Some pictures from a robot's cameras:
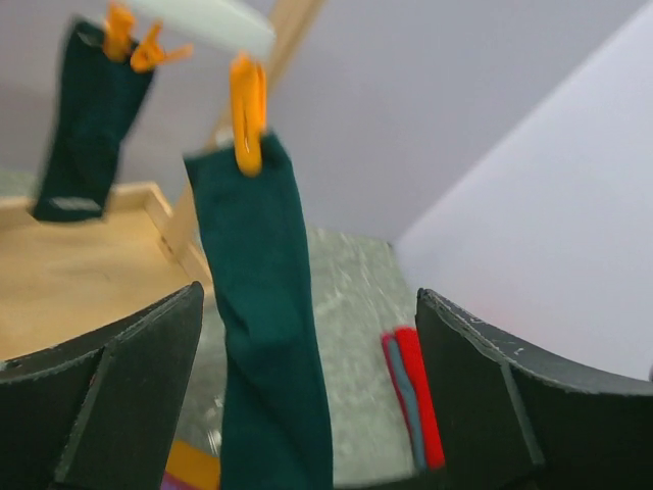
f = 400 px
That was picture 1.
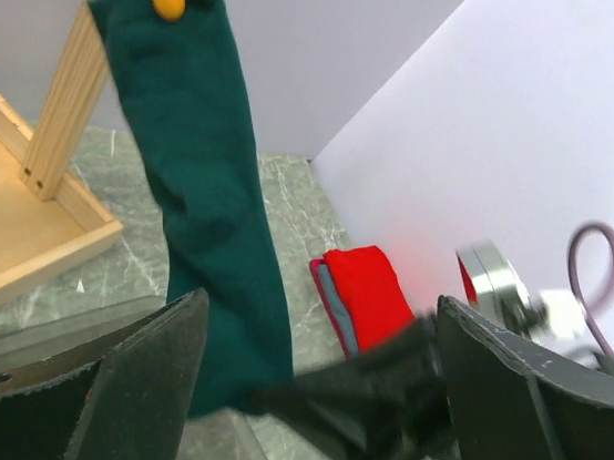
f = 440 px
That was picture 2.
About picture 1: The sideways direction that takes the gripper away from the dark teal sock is right.
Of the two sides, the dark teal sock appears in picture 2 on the left.
